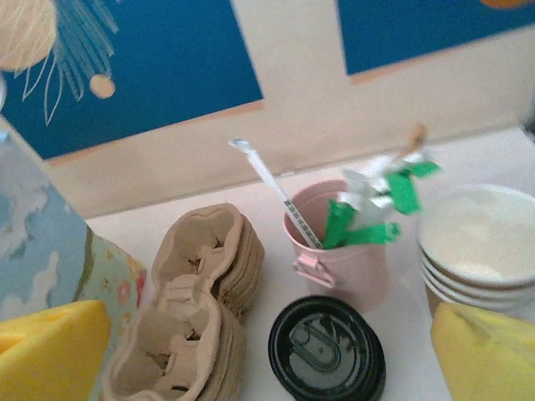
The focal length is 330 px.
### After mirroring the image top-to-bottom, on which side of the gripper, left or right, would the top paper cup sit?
right

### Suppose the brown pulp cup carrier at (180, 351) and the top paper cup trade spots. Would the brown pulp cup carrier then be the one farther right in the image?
yes

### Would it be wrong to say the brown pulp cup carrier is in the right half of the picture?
yes

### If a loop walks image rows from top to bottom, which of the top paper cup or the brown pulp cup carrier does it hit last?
the brown pulp cup carrier

